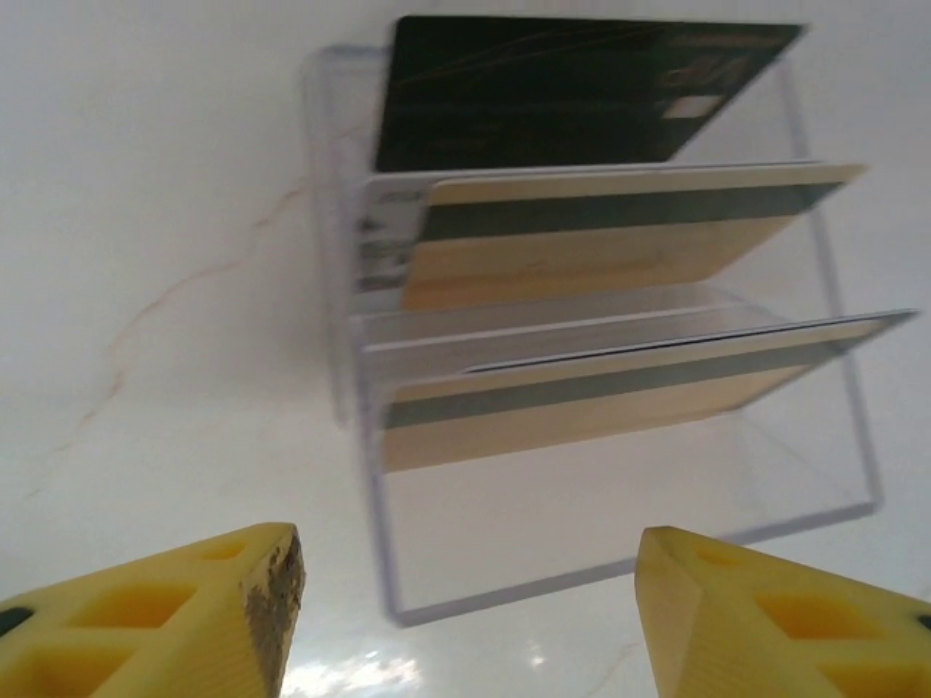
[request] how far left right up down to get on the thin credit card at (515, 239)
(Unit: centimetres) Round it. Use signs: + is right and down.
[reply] [+1, -4]
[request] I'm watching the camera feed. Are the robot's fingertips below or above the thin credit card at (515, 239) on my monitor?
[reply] below
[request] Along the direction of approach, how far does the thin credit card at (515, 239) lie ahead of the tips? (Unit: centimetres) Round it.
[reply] 5
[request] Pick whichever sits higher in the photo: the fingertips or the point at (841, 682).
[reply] the fingertips
